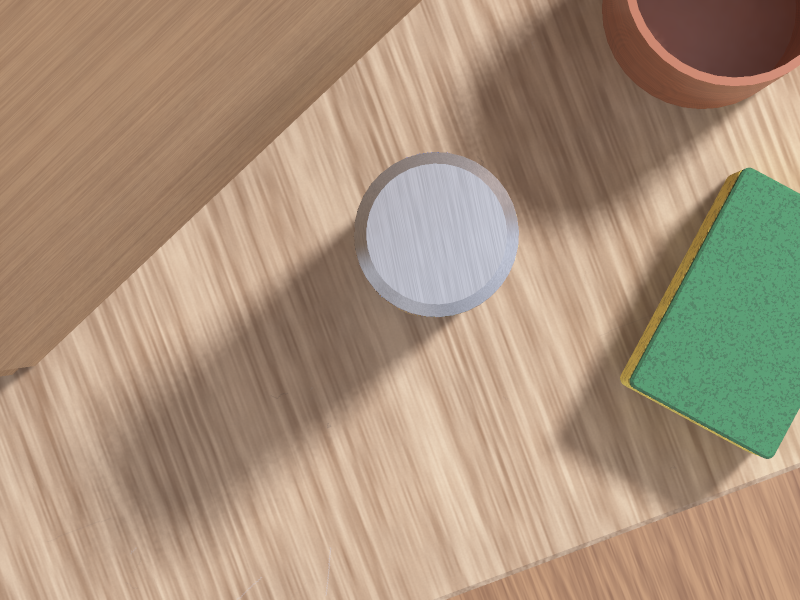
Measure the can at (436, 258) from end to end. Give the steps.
True size: about 5.3 cm
Opposite edges: (436, 152), (436, 316)
Apparent size = 316 - 152 = 164 px
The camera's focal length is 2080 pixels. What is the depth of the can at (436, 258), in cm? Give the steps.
Depth = focal length * true size / apparent size = 2080 * 5.3 / 164 = 67.2 cm
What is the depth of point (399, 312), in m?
0.798
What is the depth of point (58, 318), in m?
0.735
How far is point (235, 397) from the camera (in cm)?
79.8
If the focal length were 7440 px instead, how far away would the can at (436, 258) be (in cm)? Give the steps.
Depth = focal length * true size / apparent size = 7440 * 5.3 / 164 = 240.4 cm
